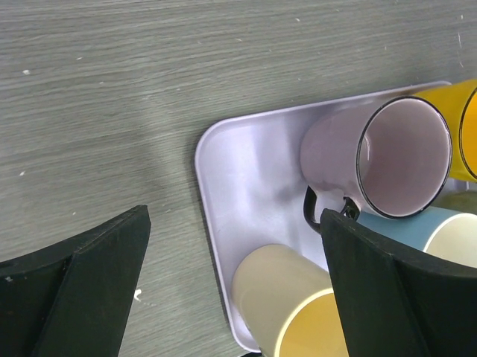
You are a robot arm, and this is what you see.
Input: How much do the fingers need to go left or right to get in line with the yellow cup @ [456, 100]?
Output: 17.6 cm to the right.
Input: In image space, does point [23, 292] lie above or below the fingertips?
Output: Below.
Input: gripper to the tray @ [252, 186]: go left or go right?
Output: Right.
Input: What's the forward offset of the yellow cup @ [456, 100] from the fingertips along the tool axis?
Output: Around 11.5 cm.
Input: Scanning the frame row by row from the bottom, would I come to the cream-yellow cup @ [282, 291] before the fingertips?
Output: Yes.
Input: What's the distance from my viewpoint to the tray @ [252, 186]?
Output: Around 26.5 cm.
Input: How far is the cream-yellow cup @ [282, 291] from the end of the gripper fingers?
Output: Around 8.7 cm.
